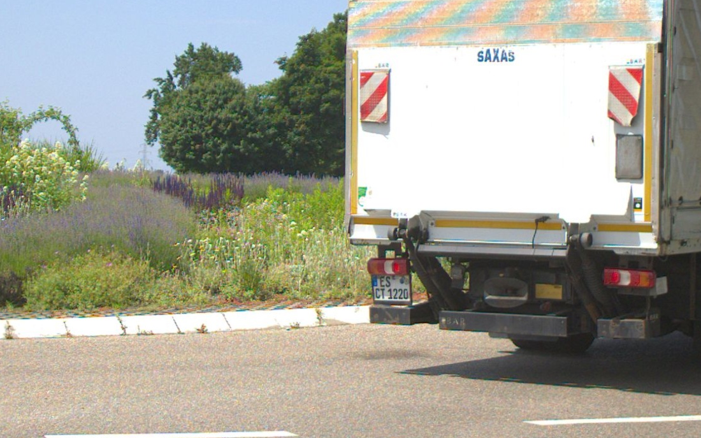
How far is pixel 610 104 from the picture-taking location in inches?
583

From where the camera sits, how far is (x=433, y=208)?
1574 centimetres

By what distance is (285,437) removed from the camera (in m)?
12.9

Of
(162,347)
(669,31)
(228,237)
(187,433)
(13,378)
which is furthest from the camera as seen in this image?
(228,237)

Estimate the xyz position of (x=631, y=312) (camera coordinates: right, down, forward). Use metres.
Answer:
(2.00, 0.66, 15.67)

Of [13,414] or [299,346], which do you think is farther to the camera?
[299,346]

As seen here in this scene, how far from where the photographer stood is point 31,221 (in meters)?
20.9

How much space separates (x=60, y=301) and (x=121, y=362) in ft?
10.2

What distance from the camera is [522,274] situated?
1580 cm

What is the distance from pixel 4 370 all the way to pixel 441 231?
11.5ft

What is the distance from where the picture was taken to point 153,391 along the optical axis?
15.3 metres

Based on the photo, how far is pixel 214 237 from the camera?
23142 millimetres

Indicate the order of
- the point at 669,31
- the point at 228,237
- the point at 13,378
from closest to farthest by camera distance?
the point at 669,31
the point at 13,378
the point at 228,237

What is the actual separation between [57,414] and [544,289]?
3.86 m

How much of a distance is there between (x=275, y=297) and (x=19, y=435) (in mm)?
8646

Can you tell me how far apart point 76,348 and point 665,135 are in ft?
18.9

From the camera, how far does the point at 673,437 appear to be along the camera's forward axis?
1325 centimetres

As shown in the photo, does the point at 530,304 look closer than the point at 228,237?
Yes

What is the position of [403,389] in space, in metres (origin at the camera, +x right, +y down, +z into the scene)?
(0.38, 1.22, 15.72)

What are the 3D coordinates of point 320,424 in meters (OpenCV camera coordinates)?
(-0.18, 1.27, 13.62)

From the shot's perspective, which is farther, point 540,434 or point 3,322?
point 3,322

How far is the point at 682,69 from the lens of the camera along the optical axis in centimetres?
1493

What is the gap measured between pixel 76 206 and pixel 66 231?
3708 mm
